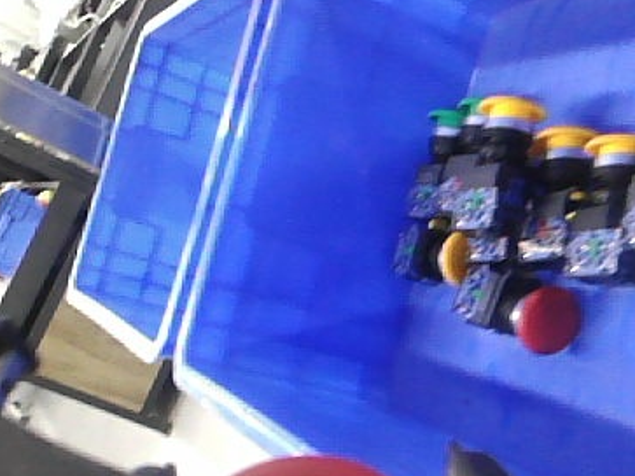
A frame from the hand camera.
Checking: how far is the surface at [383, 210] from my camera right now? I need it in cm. around 61.8 cm
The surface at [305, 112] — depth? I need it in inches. around 23.3 in
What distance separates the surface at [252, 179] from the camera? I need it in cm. around 57.7 cm
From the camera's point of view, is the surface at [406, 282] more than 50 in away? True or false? false
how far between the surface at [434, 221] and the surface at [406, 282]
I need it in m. around 0.063 m
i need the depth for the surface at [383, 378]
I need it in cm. around 61.9 cm
